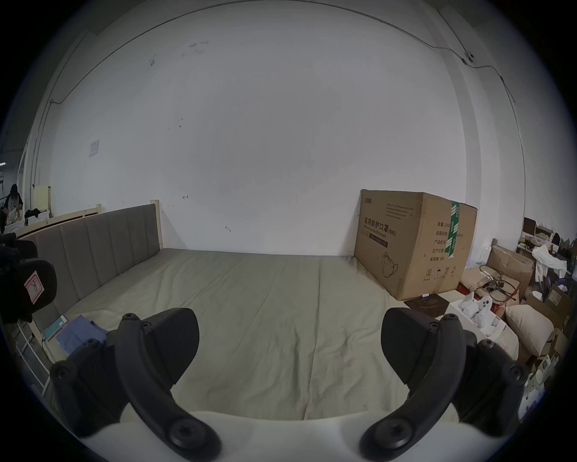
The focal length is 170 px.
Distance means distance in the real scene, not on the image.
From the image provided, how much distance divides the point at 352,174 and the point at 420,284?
828 millimetres

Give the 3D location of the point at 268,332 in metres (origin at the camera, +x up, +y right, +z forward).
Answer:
(-0.325, -0.064, 0.483)

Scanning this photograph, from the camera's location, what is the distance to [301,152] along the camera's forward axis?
1.061 metres

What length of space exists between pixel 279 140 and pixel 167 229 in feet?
3.523

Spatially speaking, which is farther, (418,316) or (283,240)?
(283,240)

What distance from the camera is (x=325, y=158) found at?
42.30 inches

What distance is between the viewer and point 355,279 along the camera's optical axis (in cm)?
86.1

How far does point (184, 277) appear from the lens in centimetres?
75.8

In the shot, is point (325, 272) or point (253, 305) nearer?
point (253, 305)

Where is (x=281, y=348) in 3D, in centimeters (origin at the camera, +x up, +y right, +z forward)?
(-34.1, -2.0, 42.4)

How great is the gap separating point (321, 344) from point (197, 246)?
109.6 centimetres

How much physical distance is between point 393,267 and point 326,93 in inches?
47.75

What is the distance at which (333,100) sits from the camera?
0.957 meters

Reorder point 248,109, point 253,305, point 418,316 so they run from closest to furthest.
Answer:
1. point 418,316
2. point 253,305
3. point 248,109

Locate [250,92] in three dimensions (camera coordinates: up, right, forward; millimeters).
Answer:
(980, -270, 929)

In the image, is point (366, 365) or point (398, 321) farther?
point (366, 365)

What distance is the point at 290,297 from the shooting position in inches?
27.39

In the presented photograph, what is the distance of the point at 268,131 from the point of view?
3.327 ft

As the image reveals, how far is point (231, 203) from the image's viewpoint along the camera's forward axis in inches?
44.08

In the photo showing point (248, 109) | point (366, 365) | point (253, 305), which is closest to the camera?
point (366, 365)

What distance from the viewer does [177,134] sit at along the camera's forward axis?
968mm

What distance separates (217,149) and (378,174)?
116.6cm

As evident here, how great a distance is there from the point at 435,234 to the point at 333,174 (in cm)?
75.3
